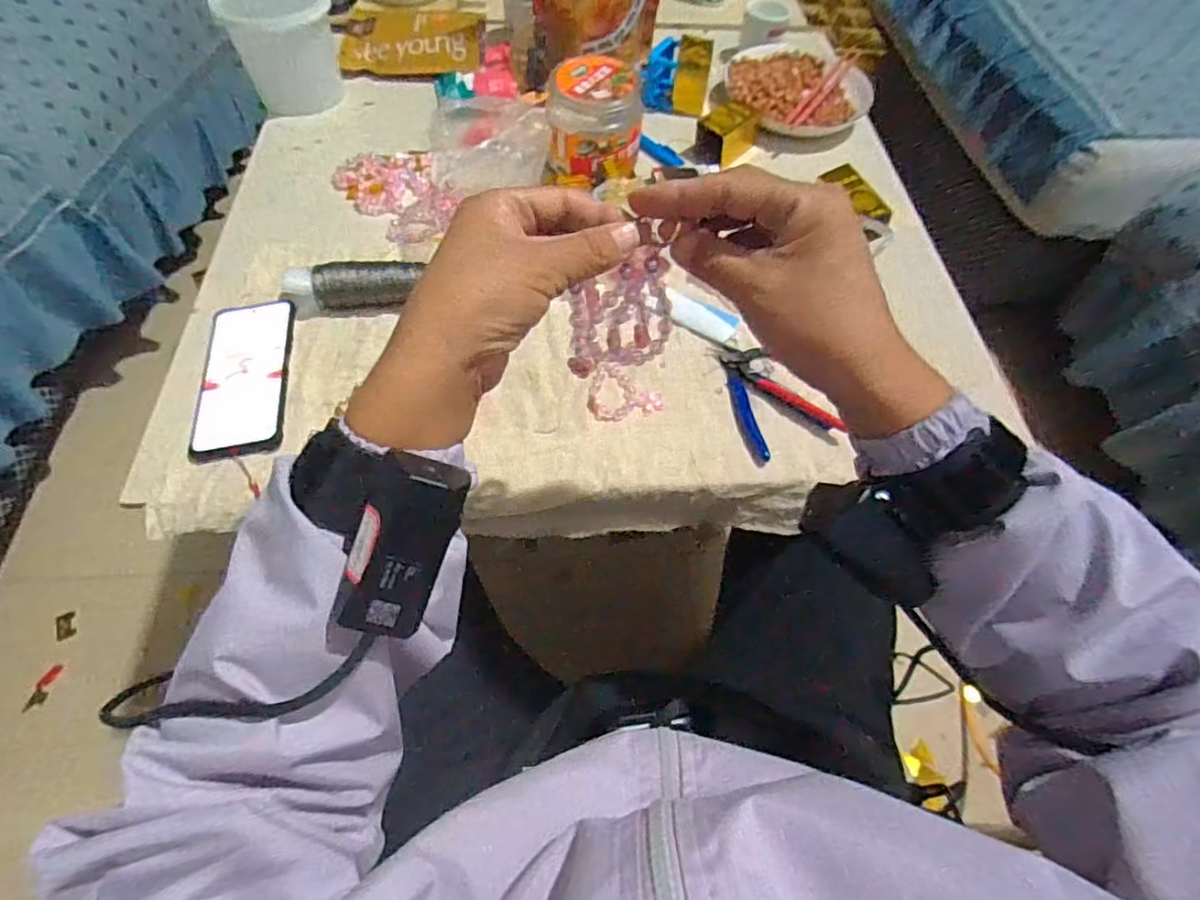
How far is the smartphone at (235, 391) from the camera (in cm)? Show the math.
Edge pixels: (248, 306), (231, 457)
True span across the view ~ 13.5 cm
Span in pixels = sqrt((248 - 231)**2 + (457 - 306)**2) = 152 px
Focal length ~ 600 px
Depth = focal length * true span / span in pixels = 600 * 13.5 / 152 = 53.3 cm
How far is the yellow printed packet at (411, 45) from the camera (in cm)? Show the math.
Edge pixels: (338, 33), (483, 41)
True span across the view ~ 19.6 cm
Span in pixels = sqrt((483 - 338)**2 + (41 - 33)**2) = 145 px
Depth = focal length * true span / span in pixels = 600 * 19.6 / 145 = 81.1 cm
